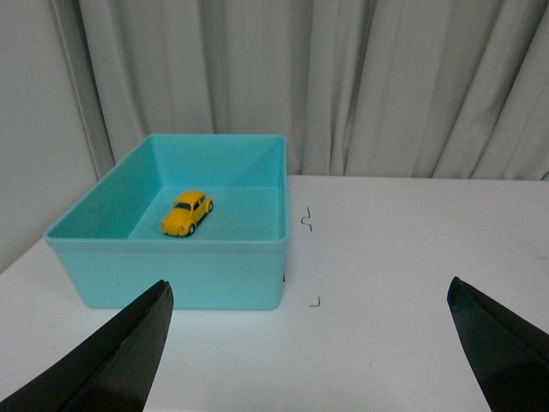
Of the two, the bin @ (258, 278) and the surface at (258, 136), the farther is the surface at (258, 136).
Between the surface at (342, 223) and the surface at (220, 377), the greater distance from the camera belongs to the surface at (342, 223).
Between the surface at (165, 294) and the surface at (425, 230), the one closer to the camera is the surface at (165, 294).
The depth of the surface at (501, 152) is 0.62 meters.
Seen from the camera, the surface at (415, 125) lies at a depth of 0.60 meters.
